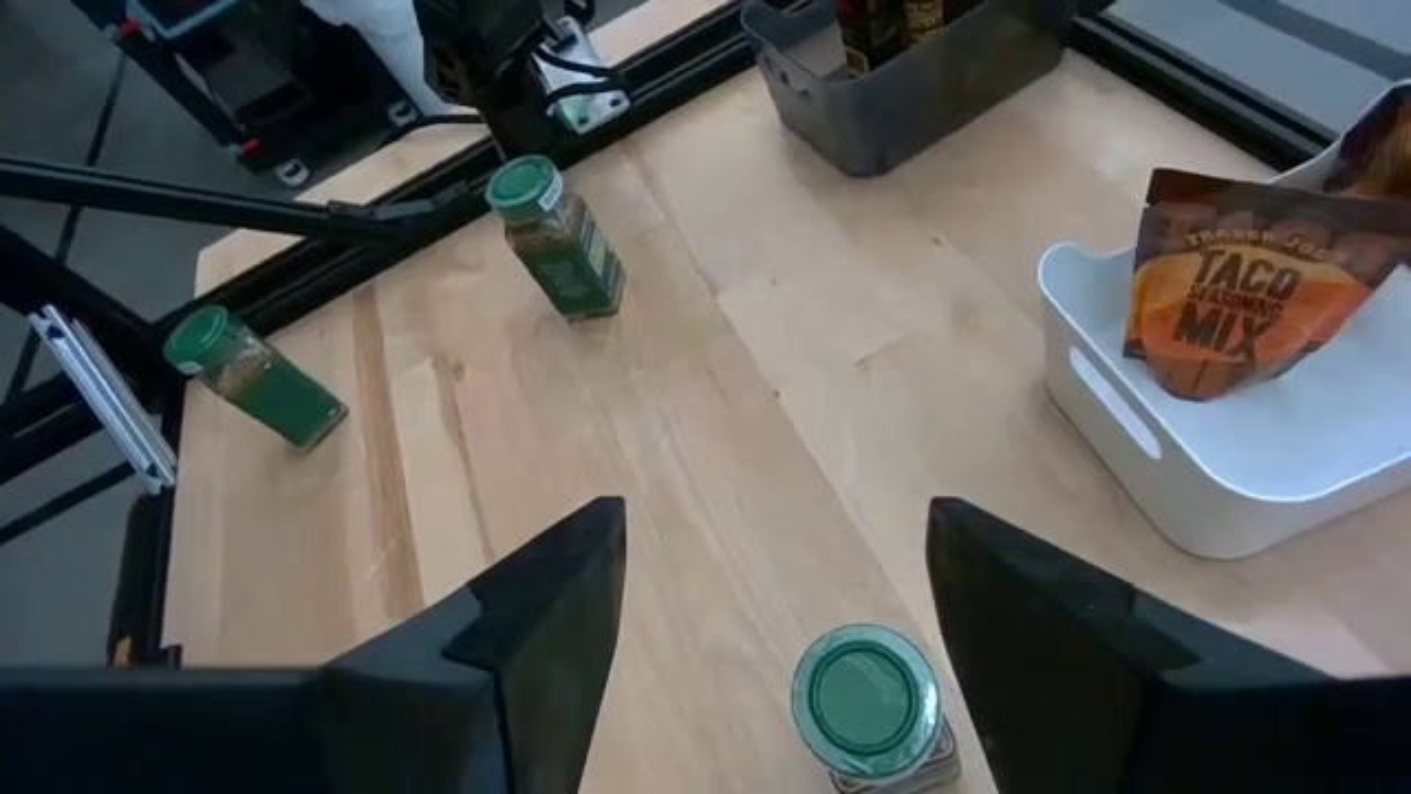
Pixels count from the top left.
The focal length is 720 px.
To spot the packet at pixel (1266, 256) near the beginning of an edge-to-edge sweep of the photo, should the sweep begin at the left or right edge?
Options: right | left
right
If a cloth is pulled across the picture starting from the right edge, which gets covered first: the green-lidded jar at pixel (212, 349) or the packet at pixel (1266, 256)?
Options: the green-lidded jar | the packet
the packet
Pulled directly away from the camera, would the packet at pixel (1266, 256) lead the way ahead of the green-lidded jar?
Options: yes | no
no
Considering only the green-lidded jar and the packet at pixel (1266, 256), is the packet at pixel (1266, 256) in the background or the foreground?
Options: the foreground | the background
the foreground
